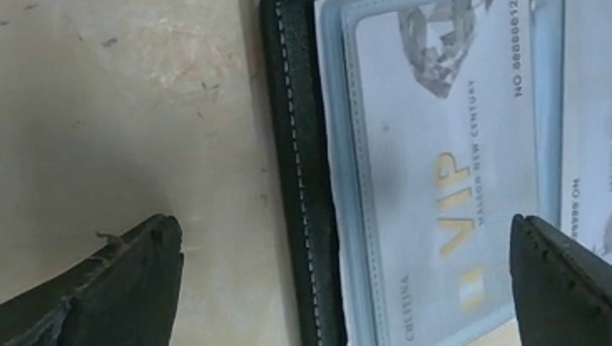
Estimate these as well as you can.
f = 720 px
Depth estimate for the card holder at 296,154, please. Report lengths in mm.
158

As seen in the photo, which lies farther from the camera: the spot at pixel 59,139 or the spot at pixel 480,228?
spot at pixel 480,228

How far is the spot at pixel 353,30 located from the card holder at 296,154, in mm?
29

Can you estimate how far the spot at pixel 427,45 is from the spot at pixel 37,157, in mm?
87

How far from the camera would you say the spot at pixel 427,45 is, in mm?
165

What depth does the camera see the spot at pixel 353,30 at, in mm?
154

